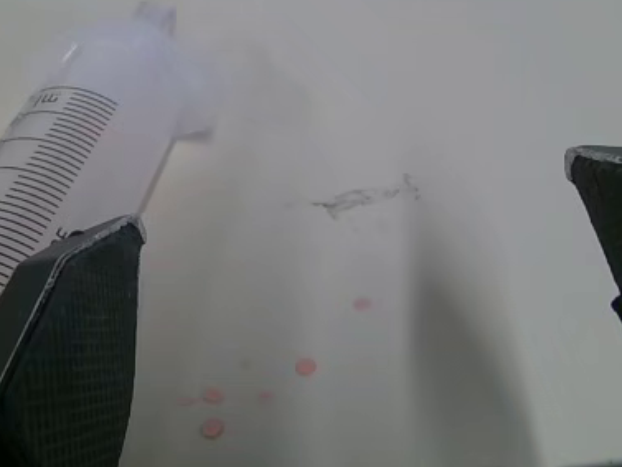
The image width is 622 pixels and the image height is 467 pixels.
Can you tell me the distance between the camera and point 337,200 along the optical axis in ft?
0.541

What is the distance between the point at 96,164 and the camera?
0.145 metres

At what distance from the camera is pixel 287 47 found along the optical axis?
0.680 feet

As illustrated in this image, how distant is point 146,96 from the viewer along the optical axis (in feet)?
0.541

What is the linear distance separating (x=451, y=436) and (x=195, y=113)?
0.114m

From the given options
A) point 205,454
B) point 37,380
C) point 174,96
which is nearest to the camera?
point 37,380

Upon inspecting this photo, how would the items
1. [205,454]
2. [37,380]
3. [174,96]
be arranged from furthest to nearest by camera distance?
[174,96] > [205,454] > [37,380]

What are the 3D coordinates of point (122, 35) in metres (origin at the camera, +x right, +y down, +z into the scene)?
(-0.052, -0.055, 0.174)

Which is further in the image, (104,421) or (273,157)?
(273,157)

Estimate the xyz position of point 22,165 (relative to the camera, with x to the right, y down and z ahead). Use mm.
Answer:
(-63, -15, 138)

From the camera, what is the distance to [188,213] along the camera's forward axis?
164 millimetres

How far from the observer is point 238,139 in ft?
0.595

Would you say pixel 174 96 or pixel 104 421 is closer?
pixel 104 421

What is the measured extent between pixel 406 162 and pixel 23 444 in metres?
0.128

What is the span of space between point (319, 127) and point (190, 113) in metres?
0.038

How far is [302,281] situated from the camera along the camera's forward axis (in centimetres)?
14.8

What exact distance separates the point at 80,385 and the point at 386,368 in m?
0.073

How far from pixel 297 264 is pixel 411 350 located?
0.033 metres

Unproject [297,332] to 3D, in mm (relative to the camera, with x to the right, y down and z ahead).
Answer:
(-3, 21, 139)

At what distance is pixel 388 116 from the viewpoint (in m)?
0.185

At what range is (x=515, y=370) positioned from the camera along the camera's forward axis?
13.0cm

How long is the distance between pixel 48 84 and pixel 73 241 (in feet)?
0.297

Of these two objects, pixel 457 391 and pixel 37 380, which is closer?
pixel 37 380
